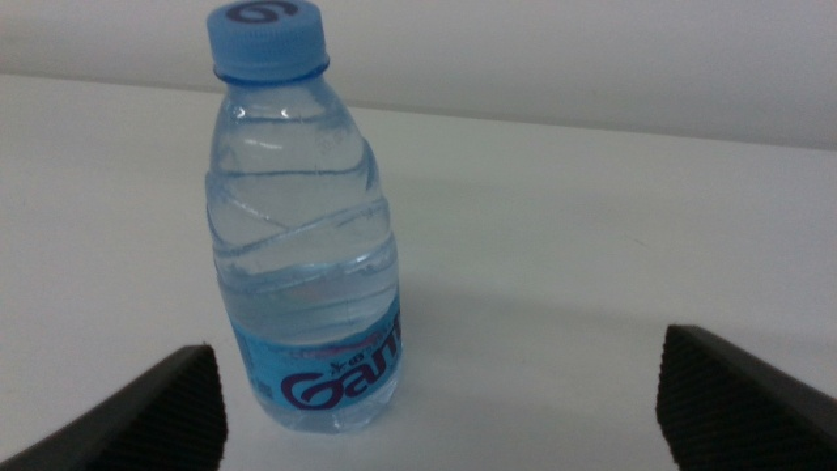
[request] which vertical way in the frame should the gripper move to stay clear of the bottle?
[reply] down
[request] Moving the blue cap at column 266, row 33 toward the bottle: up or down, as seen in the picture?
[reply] down
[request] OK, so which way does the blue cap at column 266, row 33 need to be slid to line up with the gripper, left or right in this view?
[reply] right
